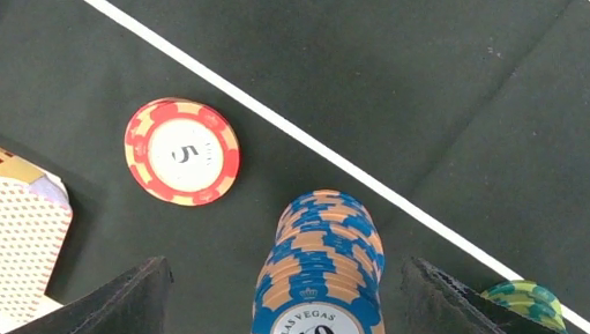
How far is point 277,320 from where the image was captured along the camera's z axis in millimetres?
143

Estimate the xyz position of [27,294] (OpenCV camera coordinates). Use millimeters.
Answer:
(-112, 53, 204)

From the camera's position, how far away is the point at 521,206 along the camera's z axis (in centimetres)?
19.7

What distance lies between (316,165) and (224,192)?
0.039m

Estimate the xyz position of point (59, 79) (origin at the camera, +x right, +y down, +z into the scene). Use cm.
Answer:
(-9.0, -3.3, 19.2)

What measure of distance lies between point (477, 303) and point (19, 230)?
17.2 cm

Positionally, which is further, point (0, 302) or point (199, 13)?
point (0, 302)

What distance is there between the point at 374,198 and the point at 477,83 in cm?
5.7

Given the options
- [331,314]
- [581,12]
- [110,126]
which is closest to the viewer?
[331,314]

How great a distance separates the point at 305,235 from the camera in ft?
0.550

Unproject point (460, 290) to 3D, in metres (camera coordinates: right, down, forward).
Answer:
(0.038, 0.028, 0.114)

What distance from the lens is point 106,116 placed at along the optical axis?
0.196 metres

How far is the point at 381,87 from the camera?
186 millimetres

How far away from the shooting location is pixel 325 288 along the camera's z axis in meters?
0.140

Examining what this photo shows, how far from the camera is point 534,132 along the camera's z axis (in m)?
0.188

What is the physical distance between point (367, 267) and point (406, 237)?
0.166ft

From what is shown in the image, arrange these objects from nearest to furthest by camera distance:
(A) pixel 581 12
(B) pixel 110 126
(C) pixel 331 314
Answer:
(C) pixel 331 314 < (A) pixel 581 12 < (B) pixel 110 126

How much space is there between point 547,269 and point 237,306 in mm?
133

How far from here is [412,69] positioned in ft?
0.602

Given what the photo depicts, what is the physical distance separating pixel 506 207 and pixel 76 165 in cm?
17.3

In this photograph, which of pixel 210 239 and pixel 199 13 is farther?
pixel 210 239

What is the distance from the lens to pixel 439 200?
7.83 inches

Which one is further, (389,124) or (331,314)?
(389,124)
